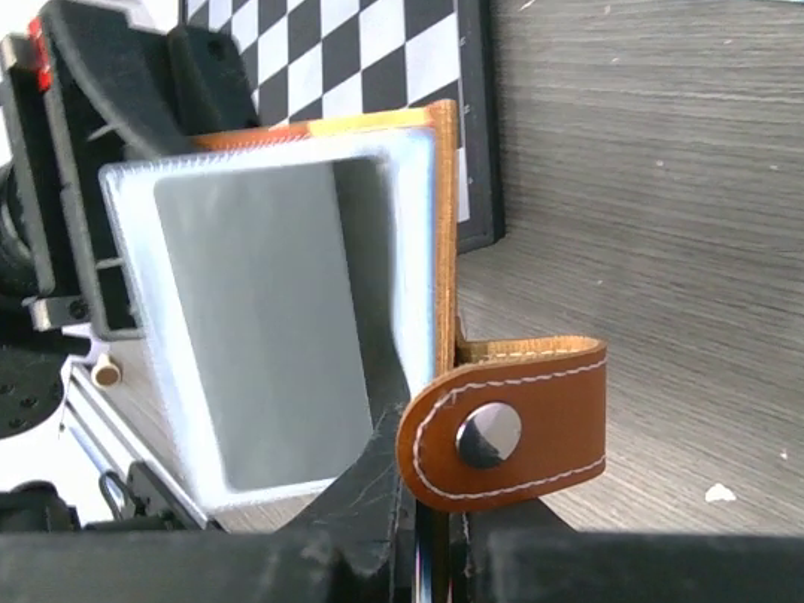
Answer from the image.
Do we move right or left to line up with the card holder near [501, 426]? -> Right, no doubt.
